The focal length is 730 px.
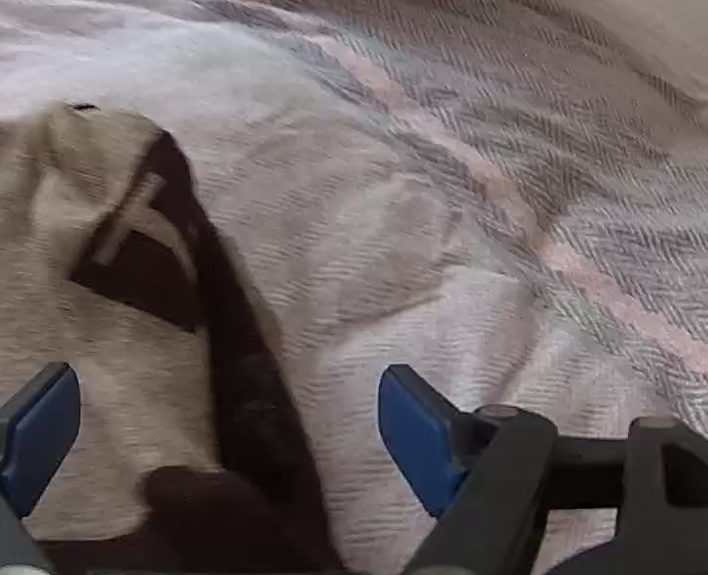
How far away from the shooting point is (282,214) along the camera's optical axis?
362 millimetres

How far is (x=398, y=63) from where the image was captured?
51.6cm

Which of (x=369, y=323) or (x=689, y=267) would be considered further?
(x=689, y=267)

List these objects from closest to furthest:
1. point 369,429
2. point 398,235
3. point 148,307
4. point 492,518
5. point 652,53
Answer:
1. point 492,518
2. point 148,307
3. point 369,429
4. point 398,235
5. point 652,53

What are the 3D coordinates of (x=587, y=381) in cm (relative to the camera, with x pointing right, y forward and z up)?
(11.5, 34.5, -4.7)

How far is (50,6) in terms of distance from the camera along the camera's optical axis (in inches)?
17.71

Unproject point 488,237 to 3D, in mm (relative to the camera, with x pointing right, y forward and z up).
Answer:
(77, 415, 27)

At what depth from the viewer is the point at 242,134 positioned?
1.265 ft

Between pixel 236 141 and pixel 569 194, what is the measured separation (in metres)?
0.23

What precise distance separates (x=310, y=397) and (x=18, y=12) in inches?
13.38

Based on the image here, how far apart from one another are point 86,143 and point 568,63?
0.45m

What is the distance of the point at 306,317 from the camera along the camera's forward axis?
1.084 feet

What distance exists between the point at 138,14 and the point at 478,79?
258 millimetres

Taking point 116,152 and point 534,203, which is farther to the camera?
point 534,203

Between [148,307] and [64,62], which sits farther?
[64,62]

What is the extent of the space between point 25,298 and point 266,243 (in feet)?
0.43

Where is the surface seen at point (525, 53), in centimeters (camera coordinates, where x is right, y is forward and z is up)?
(14.7, 57.7, 19.0)

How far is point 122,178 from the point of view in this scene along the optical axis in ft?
0.85

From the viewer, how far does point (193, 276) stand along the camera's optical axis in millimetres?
251

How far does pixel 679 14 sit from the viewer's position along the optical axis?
4.788 feet

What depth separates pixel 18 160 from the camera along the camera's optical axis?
280mm

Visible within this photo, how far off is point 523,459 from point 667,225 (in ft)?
1.39

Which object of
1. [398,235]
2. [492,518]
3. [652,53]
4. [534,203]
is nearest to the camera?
[492,518]
